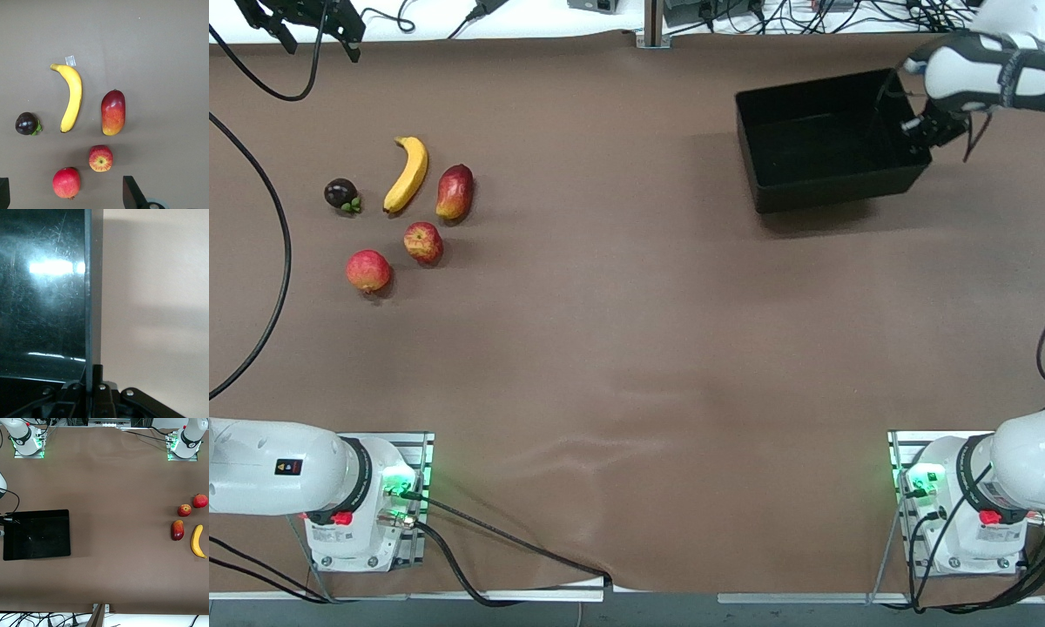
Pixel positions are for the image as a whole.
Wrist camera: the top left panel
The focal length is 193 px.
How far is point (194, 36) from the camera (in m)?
0.500
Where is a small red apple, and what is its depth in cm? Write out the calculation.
Position in the image: (100, 158)
Endpoints: (100, 145), (100, 171)
Apparent size = 171 − 145 = 26 px
Physical size ≈ 6.9 cm
Distance = focal length × physical size / apparent size = 193 × 6.9 / 26 = 51.2 cm
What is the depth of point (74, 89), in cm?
50.3
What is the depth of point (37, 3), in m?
0.518
